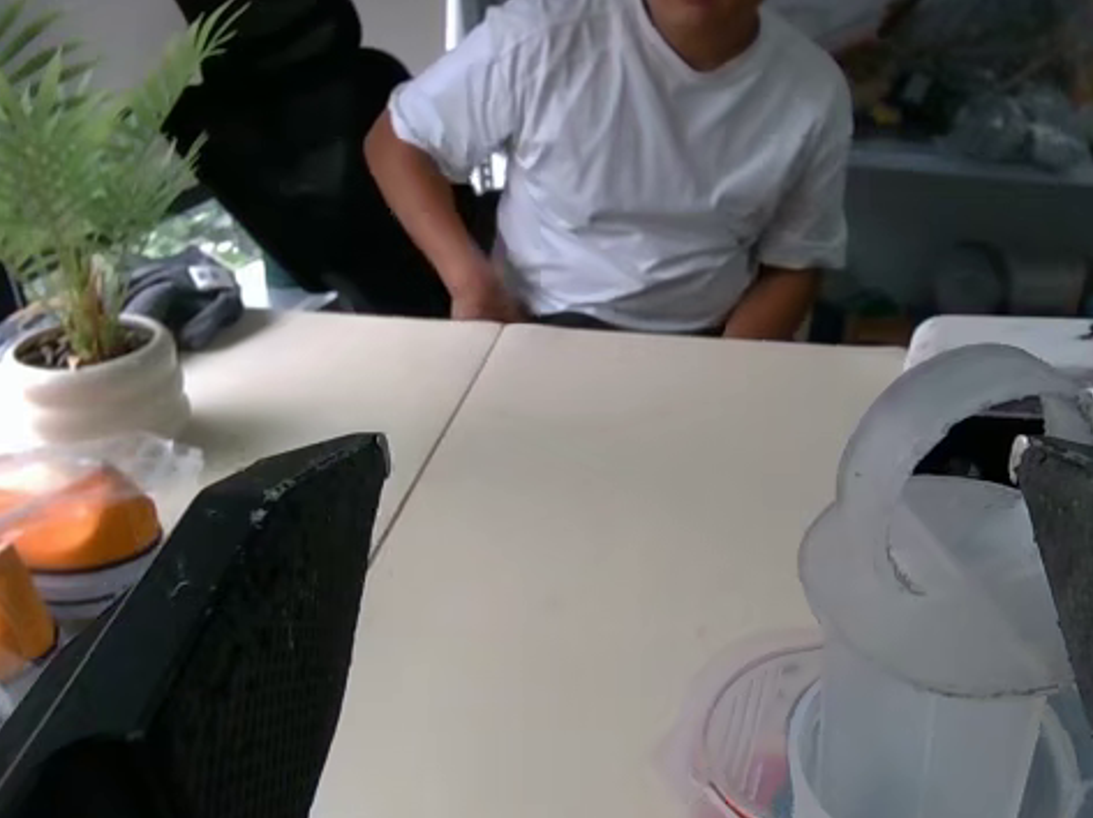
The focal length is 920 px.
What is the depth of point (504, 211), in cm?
100.9
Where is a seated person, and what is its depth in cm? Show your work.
Position in the image: (650, 146)
Edge pixels: (393, 92), (849, 92)
Size in the image = 849 - 393 = 456 px
Physical size: about 48.3 cm
Distance from the camera = focal length * physical size / size in the image = 920 * 48.3 / 456 = 97.4 cm
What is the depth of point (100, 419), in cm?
53.4
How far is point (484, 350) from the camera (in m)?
0.756
